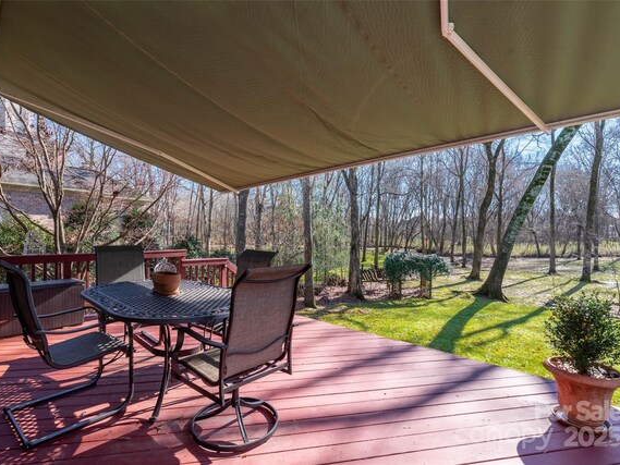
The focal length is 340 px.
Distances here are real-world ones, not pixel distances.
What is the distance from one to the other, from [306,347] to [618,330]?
259 cm

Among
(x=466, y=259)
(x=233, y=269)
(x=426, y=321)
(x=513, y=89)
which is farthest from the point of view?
(x=466, y=259)

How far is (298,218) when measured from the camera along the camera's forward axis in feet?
38.6

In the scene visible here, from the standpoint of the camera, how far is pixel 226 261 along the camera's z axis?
5711mm

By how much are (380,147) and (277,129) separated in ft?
2.99

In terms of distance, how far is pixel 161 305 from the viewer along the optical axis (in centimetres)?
228

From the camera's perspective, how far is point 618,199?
12548mm

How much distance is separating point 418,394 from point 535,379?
1.22 meters

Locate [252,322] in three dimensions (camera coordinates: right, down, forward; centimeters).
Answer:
(-33, 51, 189)

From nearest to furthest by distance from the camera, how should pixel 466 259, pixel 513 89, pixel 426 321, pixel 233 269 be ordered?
pixel 513 89, pixel 233 269, pixel 426 321, pixel 466 259

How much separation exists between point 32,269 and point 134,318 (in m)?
3.22

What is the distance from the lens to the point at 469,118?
225cm

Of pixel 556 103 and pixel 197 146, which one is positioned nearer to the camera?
pixel 556 103

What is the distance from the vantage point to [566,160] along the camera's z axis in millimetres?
15123

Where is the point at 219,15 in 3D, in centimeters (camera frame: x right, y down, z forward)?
(-40, -97, 150)

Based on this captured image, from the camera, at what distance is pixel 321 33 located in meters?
1.56

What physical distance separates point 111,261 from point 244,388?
1.97m

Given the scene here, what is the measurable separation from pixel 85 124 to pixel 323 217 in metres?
8.59

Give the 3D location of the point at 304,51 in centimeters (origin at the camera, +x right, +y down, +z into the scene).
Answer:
(-3, -91, 170)

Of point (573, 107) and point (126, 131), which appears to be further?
point (126, 131)

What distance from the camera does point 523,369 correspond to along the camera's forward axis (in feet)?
15.3

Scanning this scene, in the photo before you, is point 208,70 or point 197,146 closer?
point 208,70

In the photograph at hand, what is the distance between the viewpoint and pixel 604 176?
12.8m
